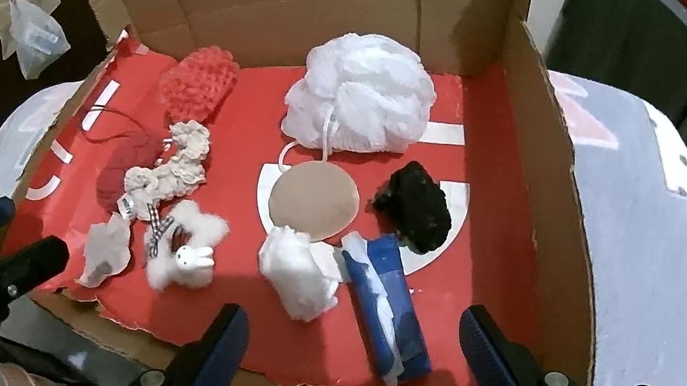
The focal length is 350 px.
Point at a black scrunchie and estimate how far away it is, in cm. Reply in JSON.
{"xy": [419, 207], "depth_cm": 17.6}
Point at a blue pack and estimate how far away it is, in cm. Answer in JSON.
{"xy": [387, 307], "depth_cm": 15.9}
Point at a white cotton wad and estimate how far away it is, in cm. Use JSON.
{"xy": [299, 274], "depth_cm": 16.5}
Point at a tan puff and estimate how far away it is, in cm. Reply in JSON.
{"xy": [314, 200], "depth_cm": 20.4}
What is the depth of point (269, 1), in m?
0.24
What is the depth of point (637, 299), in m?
0.16
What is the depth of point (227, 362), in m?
0.09
